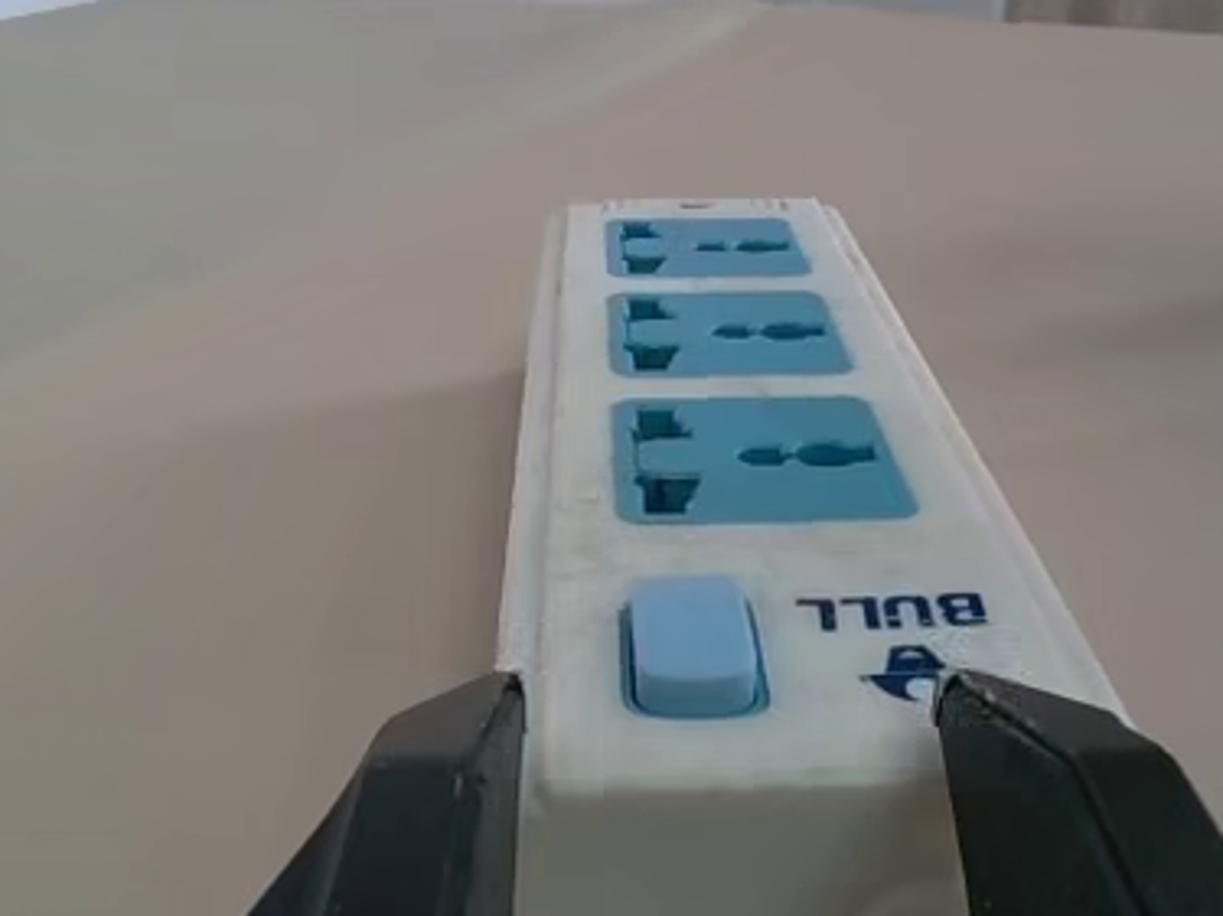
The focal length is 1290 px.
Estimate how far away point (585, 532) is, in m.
0.143
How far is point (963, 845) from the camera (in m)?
0.099
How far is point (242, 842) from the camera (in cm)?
13.8
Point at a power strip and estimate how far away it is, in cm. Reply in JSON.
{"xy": [768, 539], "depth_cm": 13.9}
